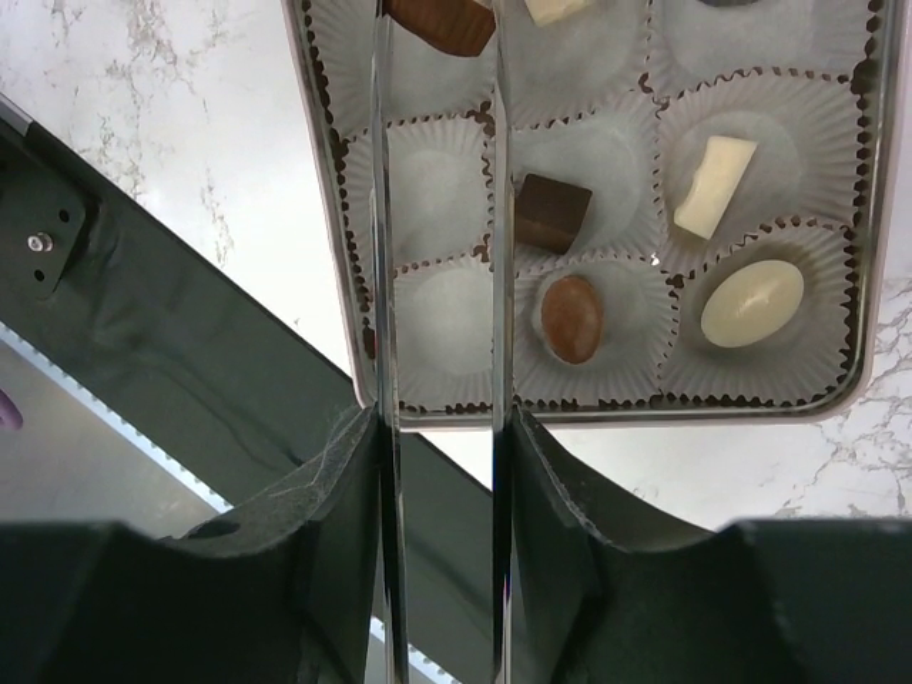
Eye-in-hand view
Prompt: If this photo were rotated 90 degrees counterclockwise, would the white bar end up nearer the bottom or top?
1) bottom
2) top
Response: 2

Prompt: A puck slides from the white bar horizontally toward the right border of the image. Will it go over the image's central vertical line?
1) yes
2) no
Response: 2

